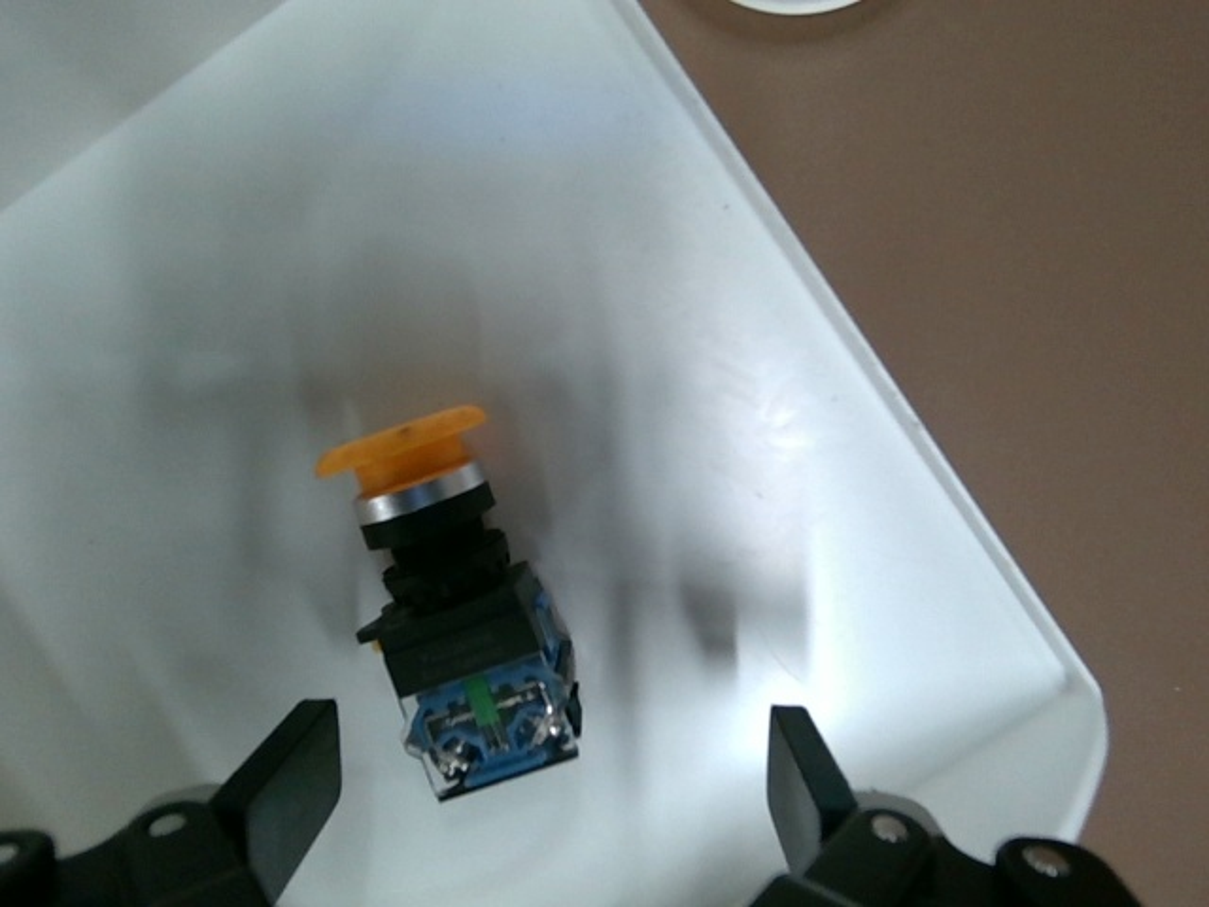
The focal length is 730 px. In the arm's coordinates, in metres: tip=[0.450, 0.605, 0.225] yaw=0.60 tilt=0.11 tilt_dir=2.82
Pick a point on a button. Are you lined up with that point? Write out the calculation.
Button: at (437, 567)
Going straight down, the gripper lands at: (561, 722)
Gap right in the picture ~ -0.026 m
Gap up in the picture ~ 0.036 m
Picture right, in the arm's axes = (cos(yaw), sin(yaw)) = (cos(0.60), sin(0.60)) = (0.825, 0.565)
Picture up, in the arm's axes = (-sin(yaw), cos(yaw)) = (-0.565, 0.825)
Move = gap right * picture right + gap up * picture up = -0.026 * (0.825, 0.565) + 0.036 * (-0.565, 0.825) = (-0.042, 0.015) m
Target = tip + move = (0.450, 0.605) + (-0.042, 0.015) = (0.408, 0.620) m
Distance to move = sqrt((-0.042)**2 + 0.015**2) = 0.045 m
Lined up (within 0.02 m)? 0.045 >= 0.02, so no
